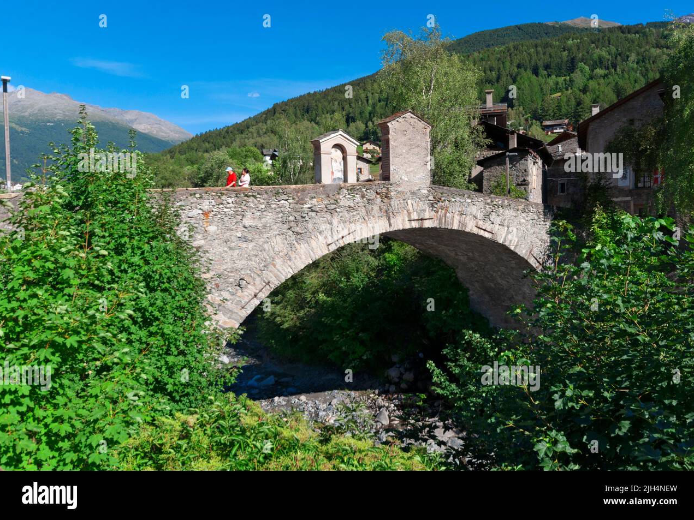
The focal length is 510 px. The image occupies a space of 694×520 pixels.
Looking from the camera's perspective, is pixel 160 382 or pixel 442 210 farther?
pixel 442 210

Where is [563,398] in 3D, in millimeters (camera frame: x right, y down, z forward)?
(1895, 1213, 4491)

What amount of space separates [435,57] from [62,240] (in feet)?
66.6

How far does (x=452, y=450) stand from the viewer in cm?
785

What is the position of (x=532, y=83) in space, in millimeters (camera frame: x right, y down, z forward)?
(26343, -25178, 73125)

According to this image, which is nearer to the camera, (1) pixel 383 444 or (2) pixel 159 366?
(2) pixel 159 366

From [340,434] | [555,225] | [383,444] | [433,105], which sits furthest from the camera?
[433,105]

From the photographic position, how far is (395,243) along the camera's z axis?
780 inches

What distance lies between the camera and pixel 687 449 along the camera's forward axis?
325 centimetres

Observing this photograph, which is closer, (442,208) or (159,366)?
(159,366)

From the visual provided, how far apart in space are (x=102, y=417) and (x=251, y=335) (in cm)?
2014

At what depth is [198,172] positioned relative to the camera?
4384 centimetres

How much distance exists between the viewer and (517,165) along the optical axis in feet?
77.6

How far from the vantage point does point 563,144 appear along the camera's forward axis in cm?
3459

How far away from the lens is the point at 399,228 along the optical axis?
33.9 ft

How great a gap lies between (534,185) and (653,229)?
2021cm

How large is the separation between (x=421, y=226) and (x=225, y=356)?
409 inches

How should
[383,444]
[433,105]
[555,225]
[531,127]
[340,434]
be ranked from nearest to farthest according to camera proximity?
1. [340,434]
2. [383,444]
3. [555,225]
4. [433,105]
5. [531,127]

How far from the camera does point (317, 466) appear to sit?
202 inches

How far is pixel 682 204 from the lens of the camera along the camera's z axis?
41.5ft

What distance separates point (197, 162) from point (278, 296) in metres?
43.6

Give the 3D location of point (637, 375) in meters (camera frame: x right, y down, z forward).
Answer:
(2.45, 0.97, 4.34)

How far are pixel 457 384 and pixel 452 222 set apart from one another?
21.8ft
